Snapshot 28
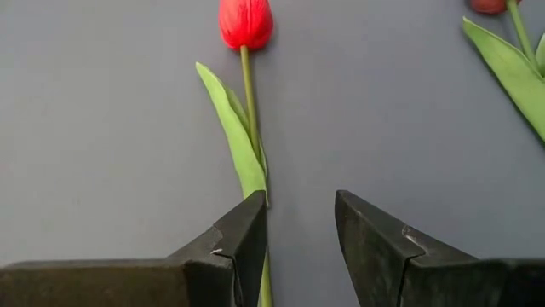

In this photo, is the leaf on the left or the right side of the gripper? right
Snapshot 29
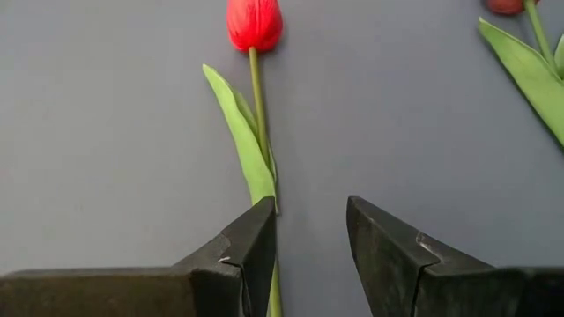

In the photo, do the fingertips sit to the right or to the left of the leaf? left
